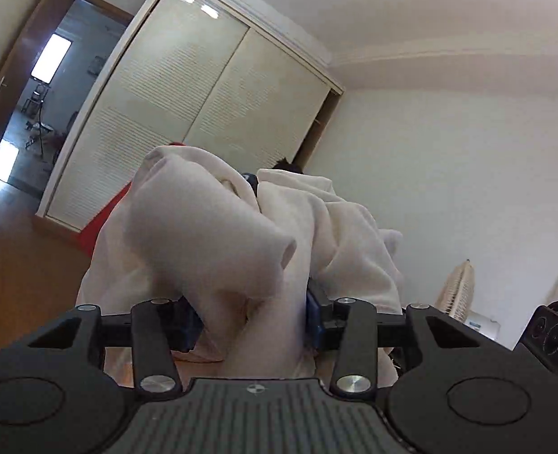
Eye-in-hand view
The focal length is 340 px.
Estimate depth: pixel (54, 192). Roughly 2.01m from the viewpoint.
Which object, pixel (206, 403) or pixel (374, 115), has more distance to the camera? The more distant is pixel (374, 115).
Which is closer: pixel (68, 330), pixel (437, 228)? Pixel (68, 330), I think.
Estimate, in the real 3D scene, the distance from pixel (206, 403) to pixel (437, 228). Around 1.89m.
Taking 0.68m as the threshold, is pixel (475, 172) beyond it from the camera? Yes
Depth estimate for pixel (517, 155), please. I'd estimate 1.41m.
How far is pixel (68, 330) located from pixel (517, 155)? Just about 1.92m.
